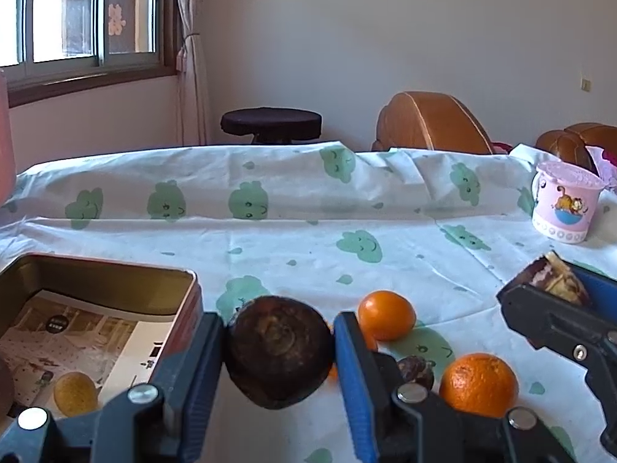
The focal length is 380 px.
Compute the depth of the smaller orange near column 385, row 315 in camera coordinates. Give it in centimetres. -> It's about 23.3 centimetres away.
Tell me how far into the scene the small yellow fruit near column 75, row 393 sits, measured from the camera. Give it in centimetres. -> It's about 16.1 centimetres away.
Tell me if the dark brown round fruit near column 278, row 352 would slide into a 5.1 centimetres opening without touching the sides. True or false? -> true
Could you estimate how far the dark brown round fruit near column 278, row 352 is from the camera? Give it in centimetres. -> Depth: 11.0 centimetres.
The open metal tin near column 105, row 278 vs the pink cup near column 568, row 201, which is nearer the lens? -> The open metal tin, it seems.
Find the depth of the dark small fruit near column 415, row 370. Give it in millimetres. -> Somewhere near 177 millimetres.
